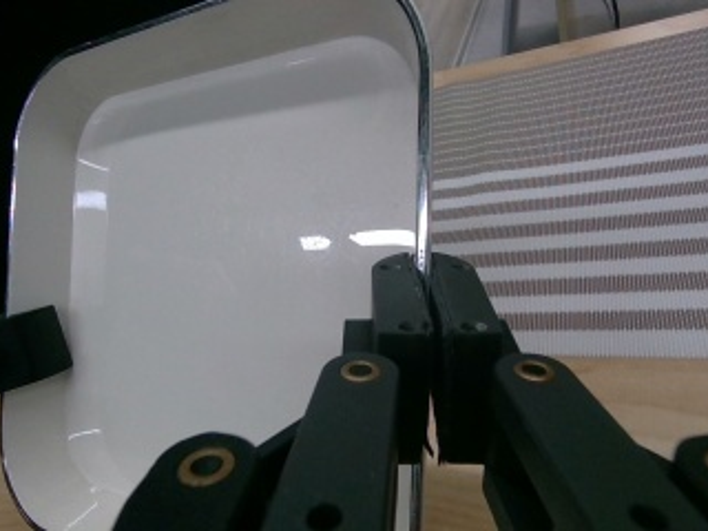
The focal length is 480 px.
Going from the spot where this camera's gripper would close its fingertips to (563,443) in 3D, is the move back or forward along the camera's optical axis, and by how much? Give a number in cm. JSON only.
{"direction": "back", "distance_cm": 5.8}

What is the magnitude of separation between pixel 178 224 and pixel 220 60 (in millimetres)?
66

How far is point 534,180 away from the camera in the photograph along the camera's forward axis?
314mm

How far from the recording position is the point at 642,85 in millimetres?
339

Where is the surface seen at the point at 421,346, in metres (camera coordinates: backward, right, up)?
(-0.075, 0.011, -0.013)

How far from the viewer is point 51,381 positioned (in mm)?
186

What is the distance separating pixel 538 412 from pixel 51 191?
21.2 centimetres

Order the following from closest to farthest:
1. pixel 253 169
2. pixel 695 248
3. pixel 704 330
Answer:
1. pixel 253 169
2. pixel 704 330
3. pixel 695 248

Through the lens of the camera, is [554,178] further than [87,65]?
Yes

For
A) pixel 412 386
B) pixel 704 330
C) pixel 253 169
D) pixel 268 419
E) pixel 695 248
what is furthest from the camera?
pixel 695 248

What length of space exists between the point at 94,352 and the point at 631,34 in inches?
17.95

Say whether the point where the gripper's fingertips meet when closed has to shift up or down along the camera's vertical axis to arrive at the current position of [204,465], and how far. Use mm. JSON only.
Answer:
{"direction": "down", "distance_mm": 16}

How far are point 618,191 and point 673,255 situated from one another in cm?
5.9

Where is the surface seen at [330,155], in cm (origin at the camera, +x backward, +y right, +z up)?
(-16.4, -0.8, 3.7)

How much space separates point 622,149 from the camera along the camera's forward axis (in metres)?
0.30

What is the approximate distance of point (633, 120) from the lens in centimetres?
31.7

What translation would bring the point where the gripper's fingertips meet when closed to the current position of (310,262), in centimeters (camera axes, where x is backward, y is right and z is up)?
(-4.3, -2.8, 0.7)

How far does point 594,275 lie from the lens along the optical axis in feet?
0.80

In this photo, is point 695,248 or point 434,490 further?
point 695,248

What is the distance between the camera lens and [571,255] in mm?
258

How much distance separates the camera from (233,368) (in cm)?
16.1

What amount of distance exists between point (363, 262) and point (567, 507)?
10.0cm

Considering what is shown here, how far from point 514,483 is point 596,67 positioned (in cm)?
40.7

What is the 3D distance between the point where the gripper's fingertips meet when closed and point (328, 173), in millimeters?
67

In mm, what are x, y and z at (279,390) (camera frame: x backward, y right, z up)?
(-147, -22, -38)

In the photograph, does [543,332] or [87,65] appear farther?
[543,332]

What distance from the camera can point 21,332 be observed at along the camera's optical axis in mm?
162
